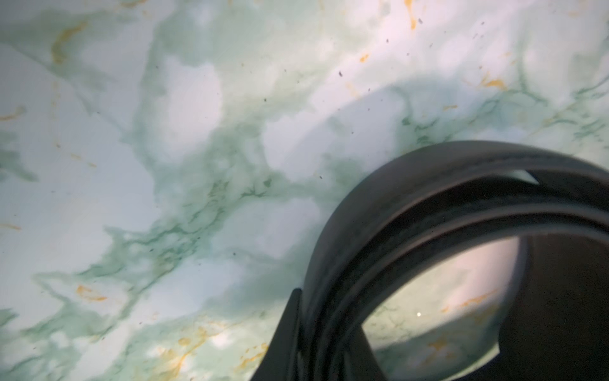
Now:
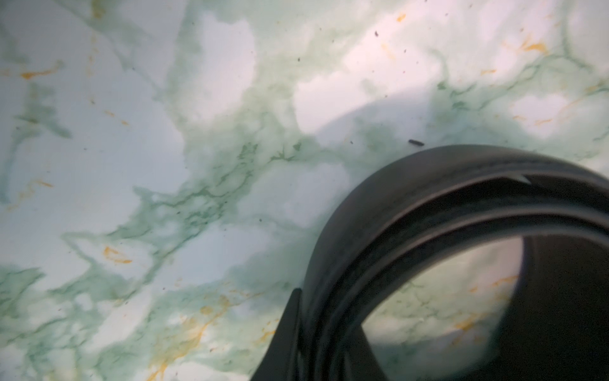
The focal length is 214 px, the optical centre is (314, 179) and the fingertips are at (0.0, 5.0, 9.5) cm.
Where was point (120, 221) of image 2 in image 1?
[92, 260]
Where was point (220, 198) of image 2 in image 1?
[193, 234]
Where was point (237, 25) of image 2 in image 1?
[202, 68]
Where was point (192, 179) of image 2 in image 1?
[164, 217]
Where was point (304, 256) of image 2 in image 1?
[278, 285]
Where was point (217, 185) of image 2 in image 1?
[189, 222]
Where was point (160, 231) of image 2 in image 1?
[134, 268]
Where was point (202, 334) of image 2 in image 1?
[182, 365]
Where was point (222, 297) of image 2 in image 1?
[200, 329]
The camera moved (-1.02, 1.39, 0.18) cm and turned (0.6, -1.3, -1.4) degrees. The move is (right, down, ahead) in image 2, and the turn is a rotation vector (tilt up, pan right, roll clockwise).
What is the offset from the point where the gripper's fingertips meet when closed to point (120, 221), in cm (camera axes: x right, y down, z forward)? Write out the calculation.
In image 1: (92, 260)
Lens distortion: small
Without the rotation = (92, 260) rotated by (-0.6, 1.3, 1.4) degrees = (99, 255)
Parallax in y = 255 - 221 = 34 px
Pixels from centre = 255 - 179 = 76 px
Depth = (focal length · move down - pixels from centre · move ahead) / parallax = (214 · 1.39 - 76 · 0.18) / 34 = (297.46 - 13.68) / 34 = 283.78 / 34 = 8.3 cm
Right of the camera = (x - centre x) · depth / focal length = (120 - 314) · 8.3 / 214 = -7.5 cm
Down from the camera = (y - centre y) · depth / focal length = (221 - 179) · 8.3 / 214 = 1.6 cm
Offset = (right, down, depth) - fingertips = (-7.5, 1.6, 8.3) - (0.0, 5.0, 9.5) = (-7.5, -3.4, -1.2) cm
Is that point where the fingertips would close? no
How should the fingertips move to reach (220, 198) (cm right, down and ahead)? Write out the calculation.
In image 1: (193, 234)
Lens distortion: small
Without the rotation = (193, 234) rotated by (-0.6, 1.3, 1.4) degrees = (198, 233)
Parallax in y = 233 - 198 = 35 px
Pixels from centre = 233 - 179 = 54 px
Depth = (focal length · move down - pixels from centre · move ahead) / parallax = (214 · 1.39 - 54 · 0.18) / 35 = (297.46 - 9.72) / 35 = 287.74 / 35 = 8.2 cm
Right of the camera = (x - centre x) · depth / focal length = (220 - 314) · 8.2 / 214 = -3.6 cm
Down from the camera = (y - centre y) · depth / focal length = (198 - 179) · 8.2 / 214 = 0.7 cm
Offset = (right, down, depth) - fingertips = (-3.6, 0.7, 8.2) - (0.0, 5.0, 9.5) = (-3.6, -4.3, -1.3) cm
Is that point where the fingertips would close? no
